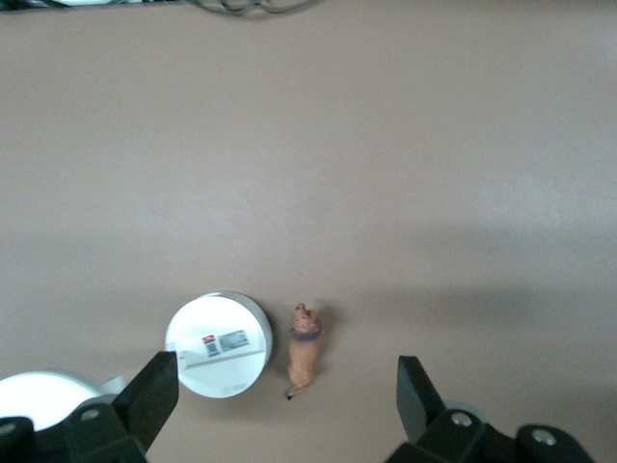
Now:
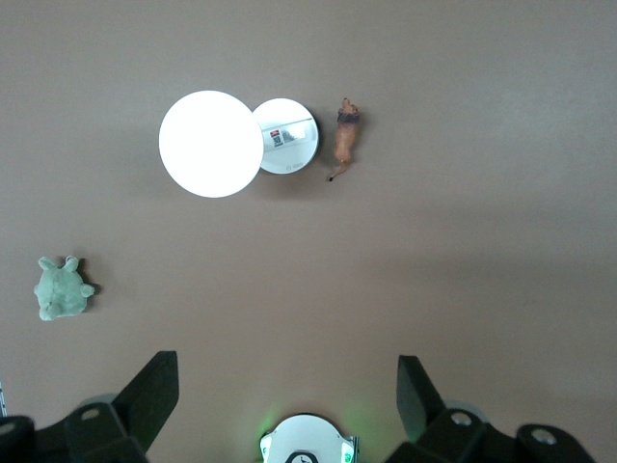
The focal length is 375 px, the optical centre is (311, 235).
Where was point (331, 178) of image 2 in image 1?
[289, 397]
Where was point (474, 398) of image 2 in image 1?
out of view
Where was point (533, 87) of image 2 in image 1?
[564, 271]
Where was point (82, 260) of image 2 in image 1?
out of view
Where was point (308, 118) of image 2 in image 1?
[253, 320]
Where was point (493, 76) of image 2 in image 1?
[506, 257]
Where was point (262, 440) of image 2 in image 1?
out of view
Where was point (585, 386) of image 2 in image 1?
out of view
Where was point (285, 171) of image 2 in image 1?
[223, 394]
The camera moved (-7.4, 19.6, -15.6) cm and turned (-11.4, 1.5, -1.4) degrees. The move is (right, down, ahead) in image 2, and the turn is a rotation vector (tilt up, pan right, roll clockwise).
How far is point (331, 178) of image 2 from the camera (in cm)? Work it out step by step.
Same point in image 1: (289, 397)
Lens distortion: small
Without the rotation = (289, 397) rotated by (11.4, -1.5, 1.4) degrees = (278, 314)
Disparity in y = 314 − 178 = 136 px
Pixels from centre = 314 − 235 = 79 px
Depth = (focal length × move down − pixels from centre × move ahead) ÷ disparity = (375 × 19.6 − 79 × (-15.6)) ÷ 136 = (7350 − (-1232.4)) ÷ 136 = 8582.4 ÷ 136 = 63.1 cm
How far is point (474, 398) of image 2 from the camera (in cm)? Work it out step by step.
Same point in image 1: out of view, so can't triangulate
Estimated depth ≈ 70.4 cm
